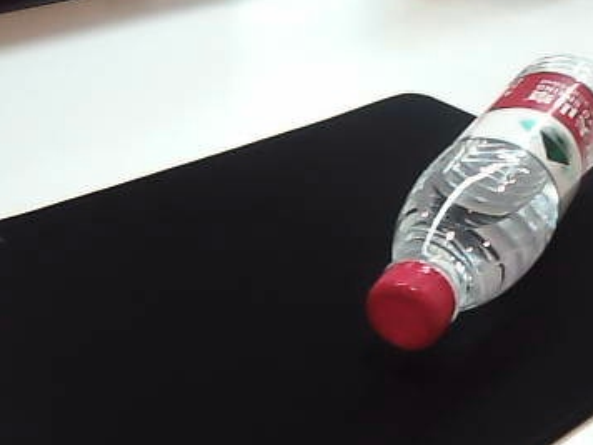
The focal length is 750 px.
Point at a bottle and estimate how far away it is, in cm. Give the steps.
Position in the image: (482, 212)
Opposite edges: (441, 154), (540, 251)
Apparent size = √((540 - 441)² + (251 - 154)²) = 139 px
Real size ≈ 6.1 cm
Distance from the camera = focal length · real size / apparent size = 750 · 6.1 / 139 = 32.9 cm
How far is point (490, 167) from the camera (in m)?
0.319
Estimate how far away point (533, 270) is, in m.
0.358
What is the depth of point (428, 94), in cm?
54.7
